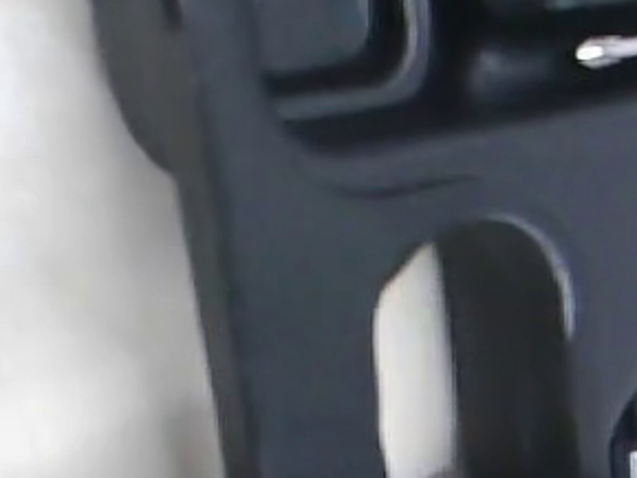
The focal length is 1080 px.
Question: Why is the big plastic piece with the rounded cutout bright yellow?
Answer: It isn't yellow; it's dark grey.

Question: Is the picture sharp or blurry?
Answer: It's rather blurry.

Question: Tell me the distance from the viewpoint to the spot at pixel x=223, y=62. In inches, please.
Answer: 3.7 inches

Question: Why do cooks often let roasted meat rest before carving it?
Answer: So it keeps more of its juices.

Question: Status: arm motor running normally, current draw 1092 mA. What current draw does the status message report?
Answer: 1092 mA

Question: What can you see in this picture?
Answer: A close view of a dark plastic piece with a rounded opening and a recessed area, against a pale, blurry background.

